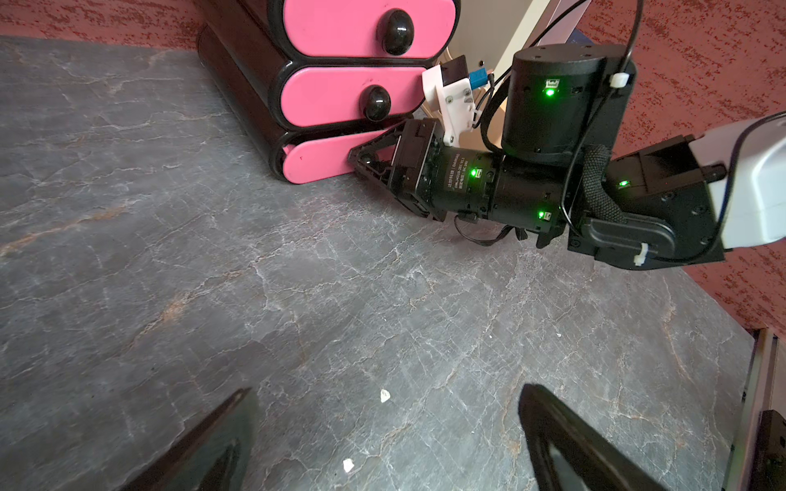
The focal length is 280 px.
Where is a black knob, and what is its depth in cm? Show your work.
Pixel: (397, 28)
Edge pixels: (380, 34), (413, 30)
Size in pixels = sqrt((413 - 380)**2 + (34 - 30)**2) = 33 px
Physical size ~ 2.7 cm
Depth = focal length * physical size / size in pixels = 280 * 2.7 / 33 = 22.9 cm
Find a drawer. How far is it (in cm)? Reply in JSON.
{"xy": [315, 28], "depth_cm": 19.9}
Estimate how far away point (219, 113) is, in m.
0.33
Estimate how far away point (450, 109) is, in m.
0.28
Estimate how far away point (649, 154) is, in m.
0.20
